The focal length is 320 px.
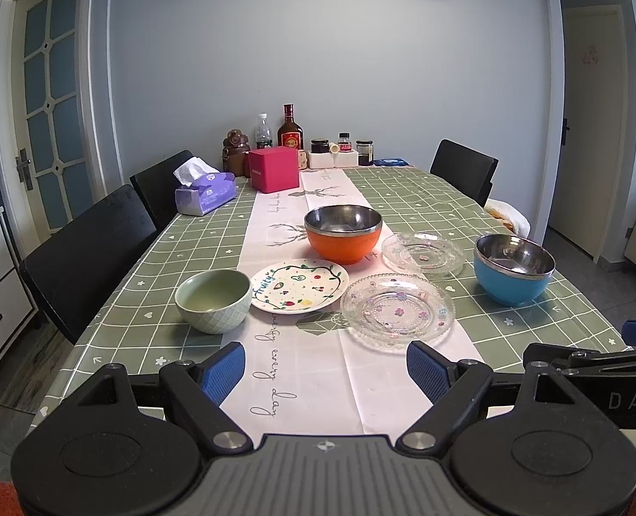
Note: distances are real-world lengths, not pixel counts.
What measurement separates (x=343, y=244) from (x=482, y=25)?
1.354 metres

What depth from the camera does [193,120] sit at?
116.4 cm

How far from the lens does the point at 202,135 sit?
119.4 centimetres

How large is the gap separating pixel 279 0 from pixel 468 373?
4.551 ft

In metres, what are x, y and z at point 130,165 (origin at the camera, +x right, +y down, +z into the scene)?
(-0.834, -0.417, 1.217)

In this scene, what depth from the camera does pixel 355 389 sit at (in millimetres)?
303

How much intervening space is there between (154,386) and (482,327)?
388mm

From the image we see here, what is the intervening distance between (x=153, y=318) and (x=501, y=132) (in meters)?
1.554

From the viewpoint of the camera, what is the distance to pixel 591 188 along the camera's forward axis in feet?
6.236

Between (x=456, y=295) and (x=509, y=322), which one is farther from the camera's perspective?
(x=456, y=295)

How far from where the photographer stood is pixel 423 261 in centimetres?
53.2

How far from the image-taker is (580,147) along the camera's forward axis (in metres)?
1.953

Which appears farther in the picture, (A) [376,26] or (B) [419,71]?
(B) [419,71]

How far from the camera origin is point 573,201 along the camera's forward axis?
2152 mm

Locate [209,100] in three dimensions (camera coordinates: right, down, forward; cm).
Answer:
(-43.5, -63.3, 113.3)

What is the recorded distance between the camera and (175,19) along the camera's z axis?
95.0 centimetres

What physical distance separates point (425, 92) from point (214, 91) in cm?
86.4

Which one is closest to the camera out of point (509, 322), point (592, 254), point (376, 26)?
point (509, 322)

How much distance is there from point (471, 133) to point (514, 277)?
3.851 feet

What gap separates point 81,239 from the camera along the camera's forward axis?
485 mm

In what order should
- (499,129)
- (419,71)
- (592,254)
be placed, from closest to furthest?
1. (419,71)
2. (499,129)
3. (592,254)

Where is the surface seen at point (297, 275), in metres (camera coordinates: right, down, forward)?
(-0.031, 0.026, 0.498)

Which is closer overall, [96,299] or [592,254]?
[96,299]
